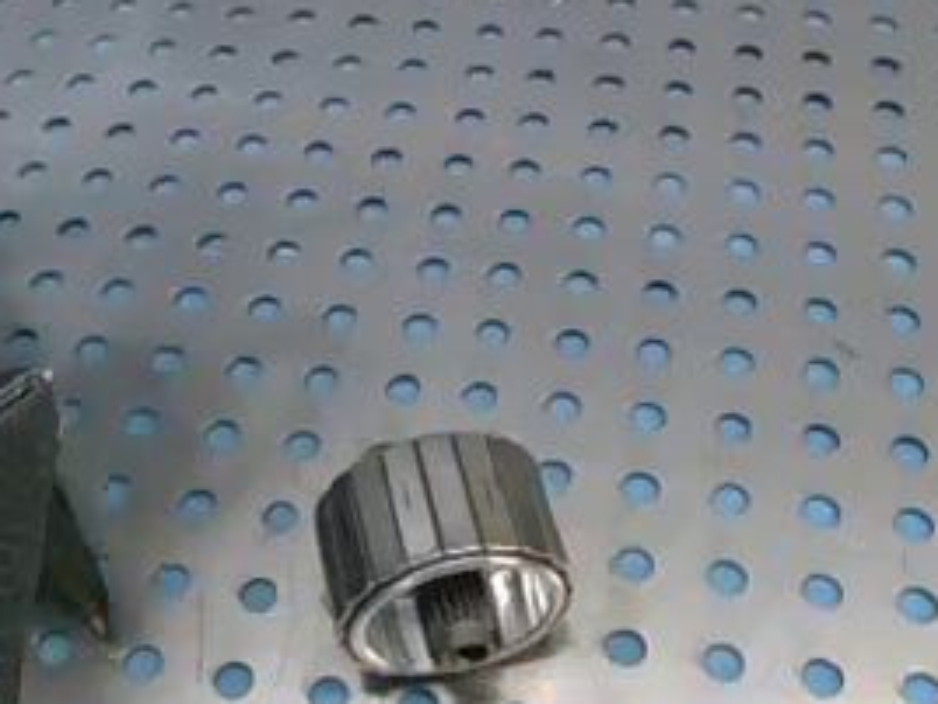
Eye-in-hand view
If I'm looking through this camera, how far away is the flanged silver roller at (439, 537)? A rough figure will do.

8 inches.

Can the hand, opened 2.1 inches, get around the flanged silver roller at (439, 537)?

Yes.

